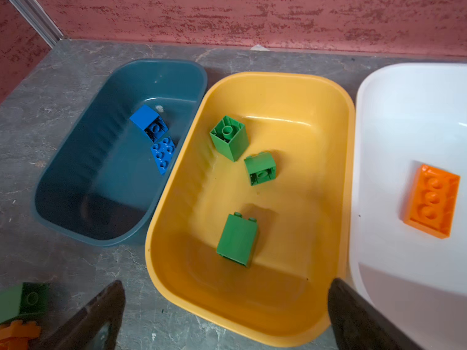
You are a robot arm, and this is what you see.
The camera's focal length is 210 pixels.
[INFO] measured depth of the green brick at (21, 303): 22 cm
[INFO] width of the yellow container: 16 cm
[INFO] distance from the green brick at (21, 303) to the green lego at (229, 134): 29 cm
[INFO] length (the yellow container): 24 cm
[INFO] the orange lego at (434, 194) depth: 20 cm
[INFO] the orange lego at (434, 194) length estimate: 6 cm
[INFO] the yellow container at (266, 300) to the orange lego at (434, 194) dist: 19 cm
